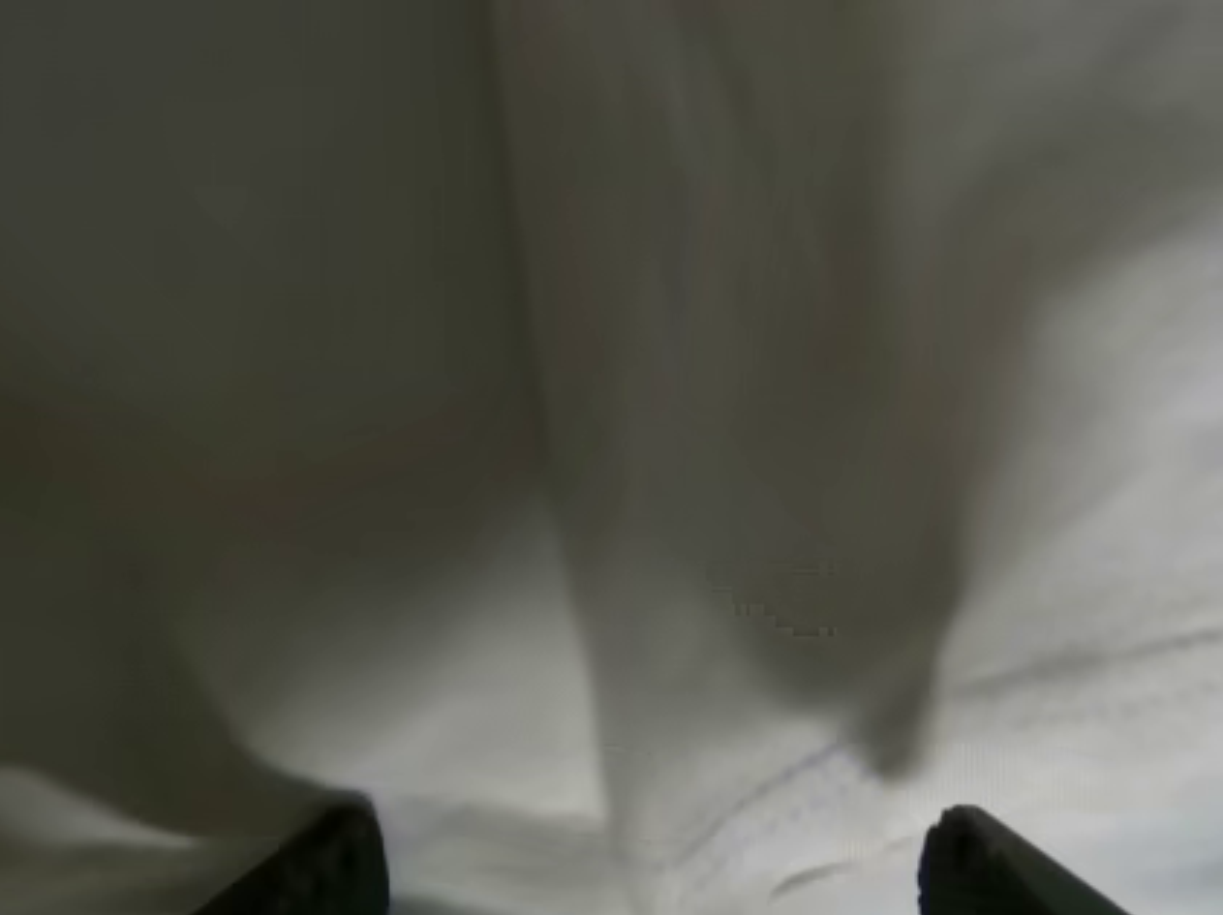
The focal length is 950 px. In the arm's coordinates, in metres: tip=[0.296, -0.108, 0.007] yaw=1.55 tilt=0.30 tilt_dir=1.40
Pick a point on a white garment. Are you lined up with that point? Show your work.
White garment: at (1009, 320)
Going straight down, the gripper lands at: (615, 768)
Offset right in the image ≈ 0.041 m
Offset up in the image ≈ 0.048 m
Image right, in the arm's axes = (cos(yaw), sin(yaw)) = (cos(1.55), sin(1.55)) = (0.021, 1.000)
Image up, in the arm's axes = (-sin(yaw), cos(yaw)) = (-1.000, 0.021)
Move = offset right × image right + offset up × image up = 0.041 × (0.021, 1.000) + 0.048 × (-1.000, 0.021) = (-0.047, 0.042) m
Target = tip + move = (0.296, -0.108) + (-0.047, 0.042) = (0.249, -0.066) m
Distance to move = √((-0.047)² + 0.042²) = 0.063 m
Lined up (within 0.02 m)? 0.063 ≥ 0.02, so no
